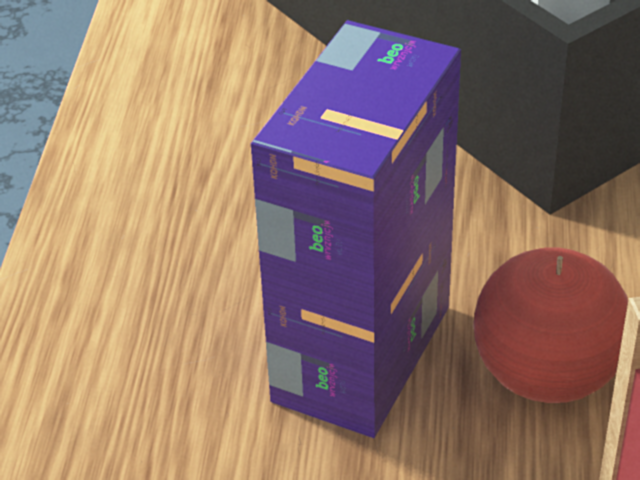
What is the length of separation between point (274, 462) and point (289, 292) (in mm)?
92

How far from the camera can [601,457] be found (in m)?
0.728

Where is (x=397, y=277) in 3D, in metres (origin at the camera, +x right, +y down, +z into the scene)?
(0.036, 0.017, 0.696)

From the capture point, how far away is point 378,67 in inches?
26.65

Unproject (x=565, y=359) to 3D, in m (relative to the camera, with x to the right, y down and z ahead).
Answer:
(0.116, 0.057, 0.707)

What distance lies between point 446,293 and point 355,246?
147mm

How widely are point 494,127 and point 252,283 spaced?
16.9 cm

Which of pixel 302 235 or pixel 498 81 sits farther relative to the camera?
pixel 498 81

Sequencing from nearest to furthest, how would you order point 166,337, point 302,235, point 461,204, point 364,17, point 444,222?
point 302,235
point 444,222
point 166,337
point 461,204
point 364,17

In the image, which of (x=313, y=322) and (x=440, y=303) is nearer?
(x=313, y=322)

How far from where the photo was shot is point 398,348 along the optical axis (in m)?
0.733

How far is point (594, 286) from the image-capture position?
0.716 metres

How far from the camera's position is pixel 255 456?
73.4 cm

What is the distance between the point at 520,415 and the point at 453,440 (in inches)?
1.48

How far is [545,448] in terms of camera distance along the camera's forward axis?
733 millimetres

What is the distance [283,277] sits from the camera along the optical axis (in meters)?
0.690

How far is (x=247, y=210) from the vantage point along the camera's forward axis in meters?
0.865
